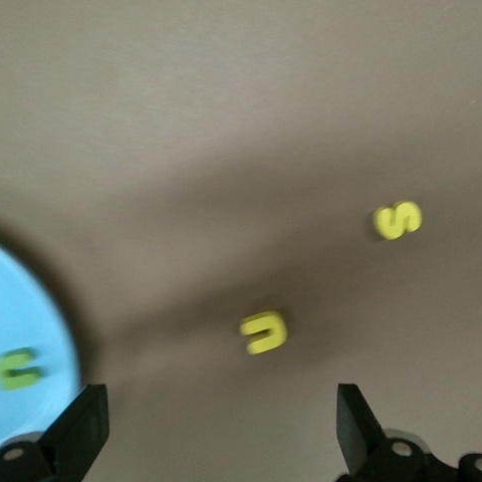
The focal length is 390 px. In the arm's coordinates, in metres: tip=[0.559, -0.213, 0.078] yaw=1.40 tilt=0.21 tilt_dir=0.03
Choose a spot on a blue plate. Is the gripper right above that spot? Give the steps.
Blue plate: pixel (0, 360)
Where the gripper would land: (225, 305)
Offset right in the image ≈ -0.140 m
Offset up in the image ≈ -0.027 m
Image right, in the arm's axes = (cos(yaw), sin(yaw)) = (cos(1.40), sin(1.40)) = (0.170, 0.985)
Image up, in the arm's axes = (-sin(yaw), cos(yaw)) = (-0.985, 0.170)
Move = offset right * image right + offset up * image up = -0.140 * (0.170, 0.985) + (-0.027) * (-0.985, 0.170) = (0.003, -0.142) m
Goal = tip + move = (0.559, -0.213) + (0.003, -0.142) = (0.562, -0.355) m
Length of the move = sqrt(0.003^2 + (-0.142)^2) = 0.142 m
Lined up (within 0.02 m)? 0.142 >= 0.02, so no
